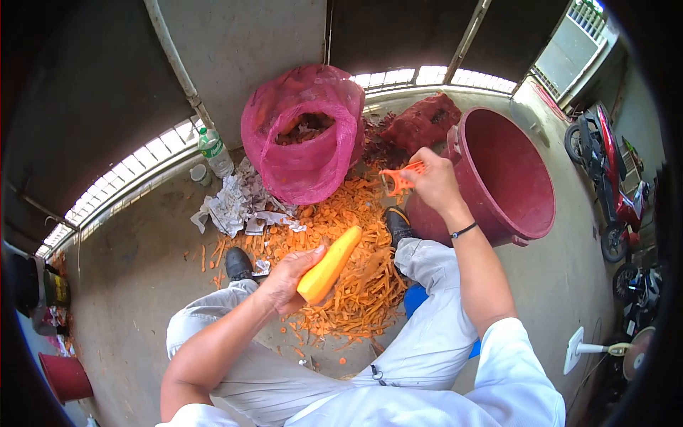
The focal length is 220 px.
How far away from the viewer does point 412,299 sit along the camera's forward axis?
0.723m

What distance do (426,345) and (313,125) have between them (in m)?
0.783

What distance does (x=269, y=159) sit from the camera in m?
0.679

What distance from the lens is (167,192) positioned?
87.9 cm

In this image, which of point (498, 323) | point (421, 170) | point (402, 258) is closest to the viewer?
point (498, 323)

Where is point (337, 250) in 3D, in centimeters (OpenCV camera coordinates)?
(-0.2, 4.9, 32.2)

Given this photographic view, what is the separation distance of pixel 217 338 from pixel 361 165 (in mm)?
919

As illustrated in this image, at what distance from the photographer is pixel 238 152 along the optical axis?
3.180ft

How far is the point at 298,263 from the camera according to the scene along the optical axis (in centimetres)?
30.5

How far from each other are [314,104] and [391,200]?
0.558m

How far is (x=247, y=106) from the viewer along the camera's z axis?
60.9 cm

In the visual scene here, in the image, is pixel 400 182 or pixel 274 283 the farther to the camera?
pixel 400 182

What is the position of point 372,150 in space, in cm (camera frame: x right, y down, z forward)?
(17.0, -33.0, 105.1)

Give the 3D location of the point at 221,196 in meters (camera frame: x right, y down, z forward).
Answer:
(-0.497, -0.085, 0.834)

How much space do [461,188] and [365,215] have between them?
17.59 inches

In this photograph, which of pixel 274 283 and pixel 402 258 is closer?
pixel 274 283

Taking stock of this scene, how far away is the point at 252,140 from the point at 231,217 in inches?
13.55

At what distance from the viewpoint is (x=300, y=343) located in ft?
2.466

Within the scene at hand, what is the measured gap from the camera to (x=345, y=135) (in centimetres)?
59.9

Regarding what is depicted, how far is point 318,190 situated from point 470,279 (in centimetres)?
56.7

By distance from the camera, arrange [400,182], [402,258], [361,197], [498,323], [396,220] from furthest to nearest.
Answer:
[361,197], [396,220], [402,258], [400,182], [498,323]

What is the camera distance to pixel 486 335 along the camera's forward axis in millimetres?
252
